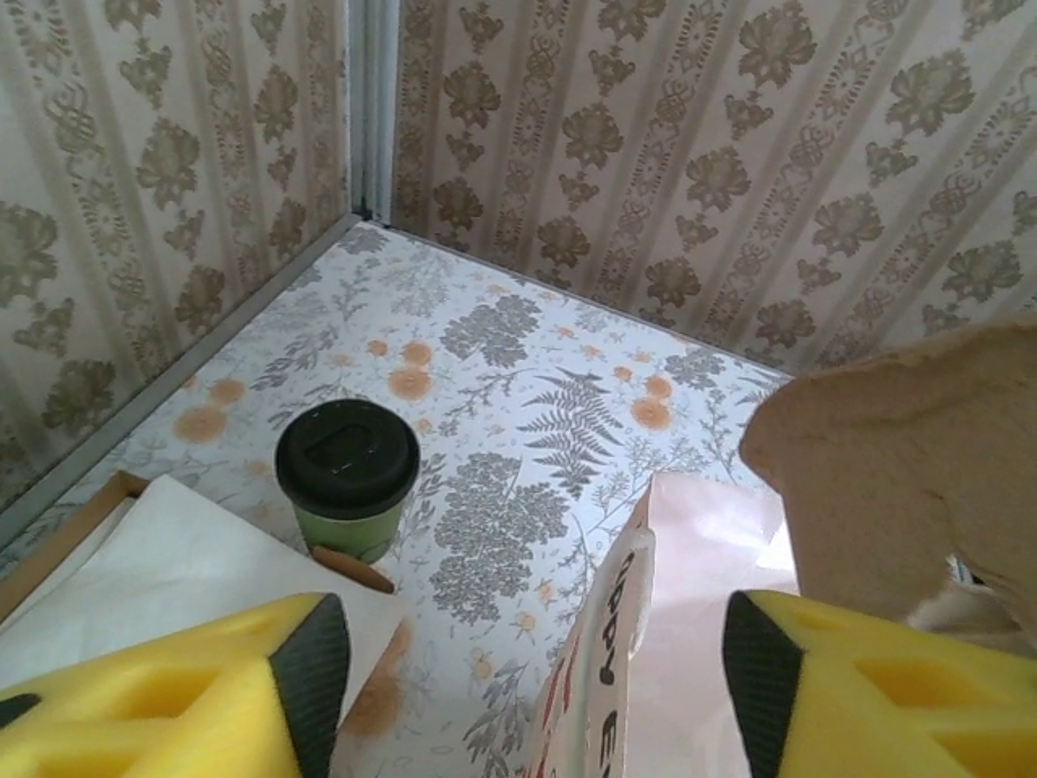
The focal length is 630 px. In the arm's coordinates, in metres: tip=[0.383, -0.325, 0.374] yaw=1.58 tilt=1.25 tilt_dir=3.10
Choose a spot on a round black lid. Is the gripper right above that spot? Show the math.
Round black lid: pixel (347, 457)
Where the gripper would land: below the picture
Offset right in the picture: about -0.076 m
Offset up in the picture: about 0.204 m
Picture right, in the arm's axes = (cos(yaw), sin(yaw)) = (cos(1.58), sin(1.58)) = (-0.009, 1.000)
Picture up, in the arm's axes = (-sin(yaw), cos(yaw)) = (-1.000, -0.009)
Move = offset right * picture right + offset up * picture up = -0.076 * (-0.009, 1.000) + 0.204 * (-1.000, -0.009) = (-0.203, -0.078) m
New position = tip + move = (0.383, -0.325) + (-0.203, -0.078) = (0.180, -0.403) m
Distance to move = sqrt((-0.203)^2 + (-0.078)^2) = 0.217 m
Lined up (within 0.02 m)? 0.217 >= 0.02, so no
